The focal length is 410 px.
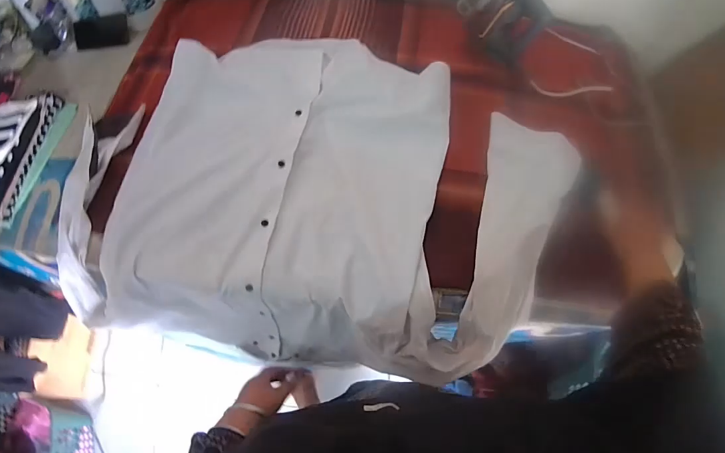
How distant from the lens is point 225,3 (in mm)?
722

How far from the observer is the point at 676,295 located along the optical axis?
0.339m

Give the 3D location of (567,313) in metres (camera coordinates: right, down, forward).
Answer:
(0.284, 0.116, 0.506)

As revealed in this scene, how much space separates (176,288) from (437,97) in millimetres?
477

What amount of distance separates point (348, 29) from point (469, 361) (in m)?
0.604

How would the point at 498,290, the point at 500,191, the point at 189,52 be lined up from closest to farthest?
the point at 498,290 → the point at 500,191 → the point at 189,52

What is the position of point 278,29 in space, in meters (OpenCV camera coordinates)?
(-0.157, -0.372, 0.691)

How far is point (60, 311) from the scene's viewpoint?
1.022 metres

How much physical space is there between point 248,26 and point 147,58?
204 mm

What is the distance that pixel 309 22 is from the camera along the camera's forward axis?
700 mm

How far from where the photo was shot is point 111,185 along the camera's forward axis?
559 mm

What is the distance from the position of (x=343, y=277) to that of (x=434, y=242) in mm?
127

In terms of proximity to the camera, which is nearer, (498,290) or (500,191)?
(498,290)

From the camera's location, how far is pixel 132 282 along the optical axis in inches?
20.82

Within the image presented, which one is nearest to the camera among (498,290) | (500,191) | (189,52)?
(498,290)

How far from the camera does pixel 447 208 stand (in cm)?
54.3

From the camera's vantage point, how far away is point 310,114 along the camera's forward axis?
58.3cm

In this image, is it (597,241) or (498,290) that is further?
(597,241)

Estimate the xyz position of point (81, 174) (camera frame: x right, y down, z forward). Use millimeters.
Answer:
(-446, -94, 536)

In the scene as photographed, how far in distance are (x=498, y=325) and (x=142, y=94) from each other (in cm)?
67.8

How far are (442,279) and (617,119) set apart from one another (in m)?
0.470

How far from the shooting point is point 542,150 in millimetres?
557
